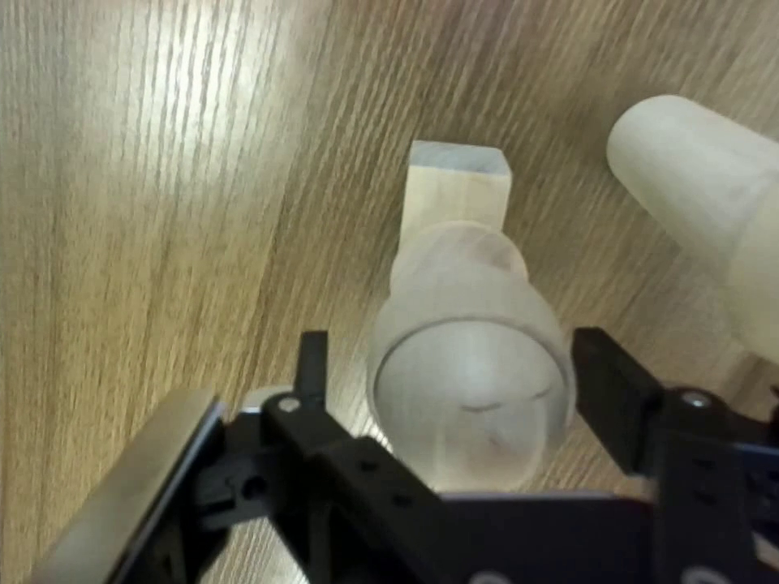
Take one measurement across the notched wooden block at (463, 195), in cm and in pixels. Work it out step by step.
True size ≈ 3.0 cm
Edges: (405, 190), (507, 200)
Apparent size = √((507 - 405)² + (200 - 190)²) = 102 px
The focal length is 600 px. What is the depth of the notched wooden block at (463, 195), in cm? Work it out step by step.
Distance from the camera = focal length × true size / apparent size = 600 × 3.0 / 102 = 17.6 cm
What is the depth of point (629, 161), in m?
0.167
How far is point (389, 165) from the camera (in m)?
0.199
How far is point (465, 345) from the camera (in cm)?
12.6
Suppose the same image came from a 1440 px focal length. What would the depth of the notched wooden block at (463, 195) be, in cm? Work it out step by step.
Distance from the camera = focal length × true size / apparent size = 1440 × 3.0 / 102 = 42.4 cm
